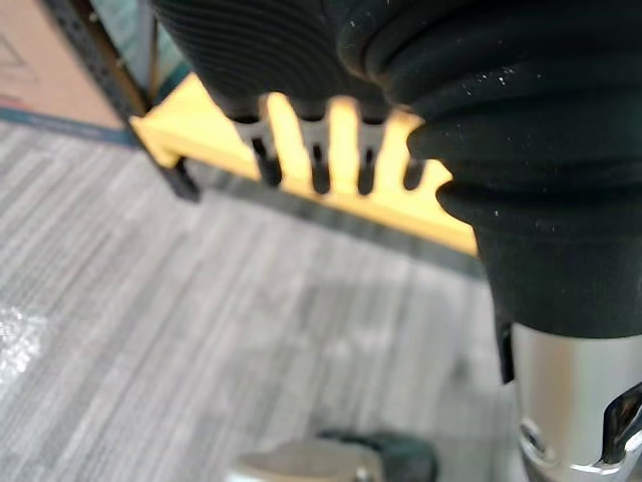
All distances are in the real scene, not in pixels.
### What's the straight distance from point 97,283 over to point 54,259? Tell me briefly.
Around 9.4 centimeters.

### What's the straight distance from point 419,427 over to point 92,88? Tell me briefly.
Around 73.7 centimeters.

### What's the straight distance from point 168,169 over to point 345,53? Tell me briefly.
Around 54.1 centimeters.

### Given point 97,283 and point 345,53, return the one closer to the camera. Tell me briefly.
Closer: point 345,53

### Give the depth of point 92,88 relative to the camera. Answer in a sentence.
It's about 49.6 centimeters away.

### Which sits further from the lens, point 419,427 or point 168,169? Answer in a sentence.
Point 168,169 is the farther one.

